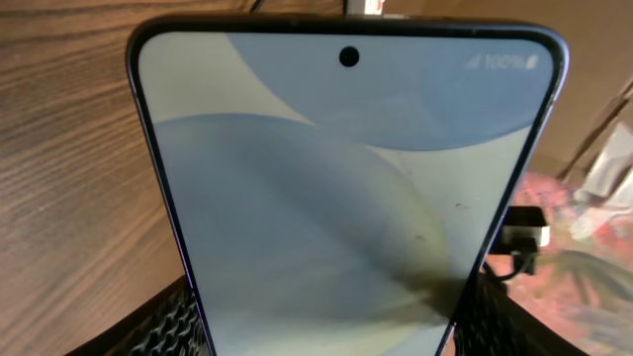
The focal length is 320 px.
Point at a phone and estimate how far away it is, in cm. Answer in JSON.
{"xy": [343, 130], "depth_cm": 6.1}
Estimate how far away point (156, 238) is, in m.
0.241
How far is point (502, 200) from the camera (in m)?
0.070
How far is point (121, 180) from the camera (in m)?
0.191
